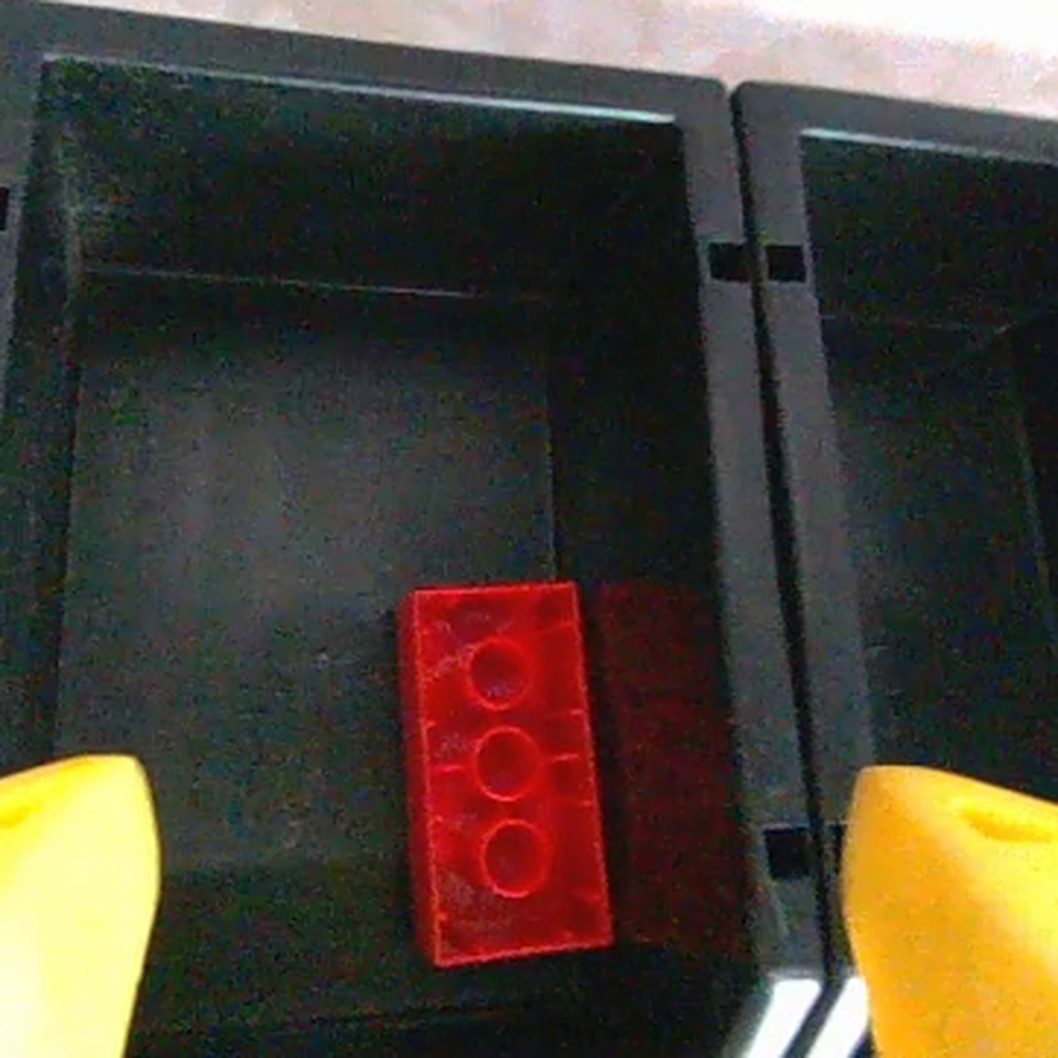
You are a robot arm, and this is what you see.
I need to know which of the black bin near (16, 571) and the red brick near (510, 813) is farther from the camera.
The red brick
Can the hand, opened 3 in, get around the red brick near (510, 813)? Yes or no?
Yes
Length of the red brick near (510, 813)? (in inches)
2.5 in
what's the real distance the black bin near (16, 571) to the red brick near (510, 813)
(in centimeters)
9.6 cm
